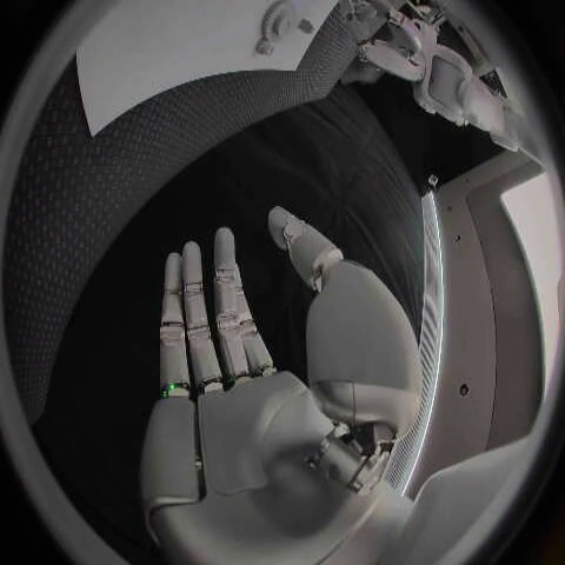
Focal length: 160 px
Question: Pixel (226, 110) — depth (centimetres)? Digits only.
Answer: 20.0

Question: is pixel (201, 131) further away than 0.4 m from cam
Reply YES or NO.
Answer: NO

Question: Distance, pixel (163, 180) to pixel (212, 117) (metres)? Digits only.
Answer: 0.113

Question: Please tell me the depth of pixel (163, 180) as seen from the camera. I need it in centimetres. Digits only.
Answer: 19.4

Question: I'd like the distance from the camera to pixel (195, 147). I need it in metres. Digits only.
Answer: 0.211

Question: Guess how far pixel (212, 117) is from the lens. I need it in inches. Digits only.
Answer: 7.4

